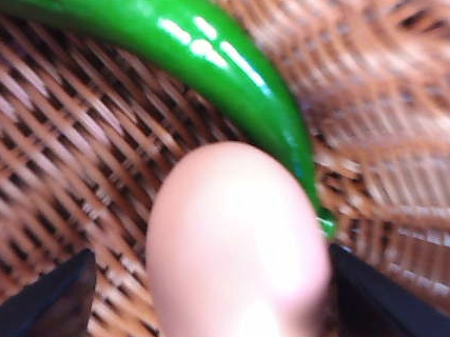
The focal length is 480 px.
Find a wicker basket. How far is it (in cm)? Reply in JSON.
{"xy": [25, 139], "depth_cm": 13.1}
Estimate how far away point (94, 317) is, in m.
0.139
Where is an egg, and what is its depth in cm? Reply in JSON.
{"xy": [238, 268], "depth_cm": 10.2}
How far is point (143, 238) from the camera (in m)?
0.140
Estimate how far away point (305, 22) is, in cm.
11.5
